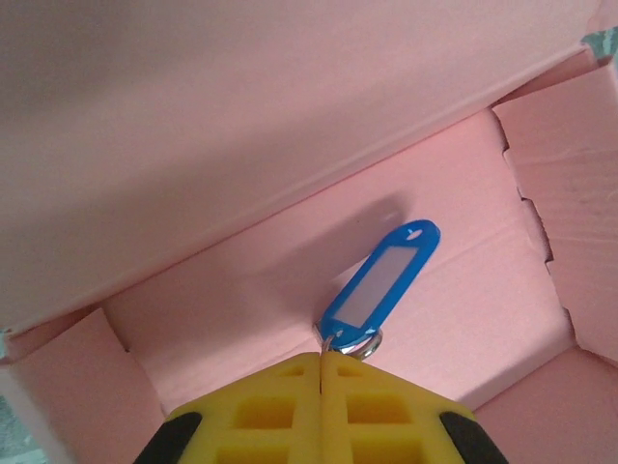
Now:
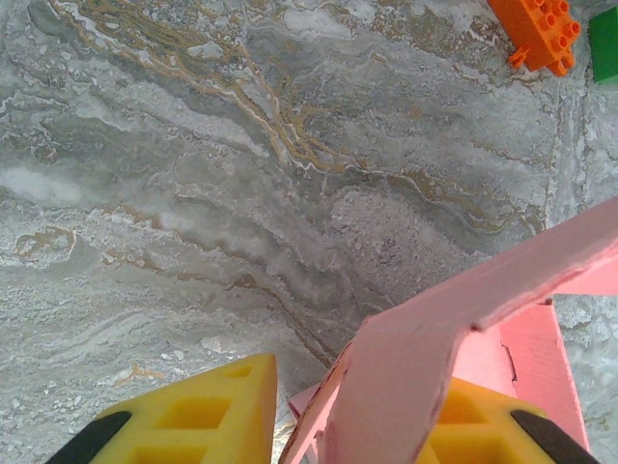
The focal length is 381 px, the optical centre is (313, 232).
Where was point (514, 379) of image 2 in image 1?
[548, 259]
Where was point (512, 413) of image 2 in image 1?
on the gripper
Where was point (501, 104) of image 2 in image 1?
out of view
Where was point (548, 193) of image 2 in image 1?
out of view
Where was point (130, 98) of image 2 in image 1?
out of view
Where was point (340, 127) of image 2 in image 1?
out of view
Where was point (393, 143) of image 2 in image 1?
out of view
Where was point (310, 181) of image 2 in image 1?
out of view
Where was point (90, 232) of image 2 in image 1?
out of view
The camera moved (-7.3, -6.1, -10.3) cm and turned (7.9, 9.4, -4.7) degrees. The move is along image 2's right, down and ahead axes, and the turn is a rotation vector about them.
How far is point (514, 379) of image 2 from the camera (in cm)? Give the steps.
Match in image 1: (548, 259)
Lens distortion: small
Corrected for the turn = (548, 259) rotated by (-7.9, -9.4, 4.7) degrees = (468, 324)
Disparity in y = 324 - 379 = -55 px
Pixels from centre = 324 - 232 = 92 px
Depth = (focal length * move down - pixels from centre * move ahead) / disparity = (381 * (-6.1) - 92 * (-10.3)) / (-55) = (-2324.1 - (-947.6)) / (-55) = -1376.5 / (-55) = 25.0 cm
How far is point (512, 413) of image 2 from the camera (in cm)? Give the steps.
Match in image 1: it moves with the camera, so can't triangulate
Depth by eye: about 6.2 cm
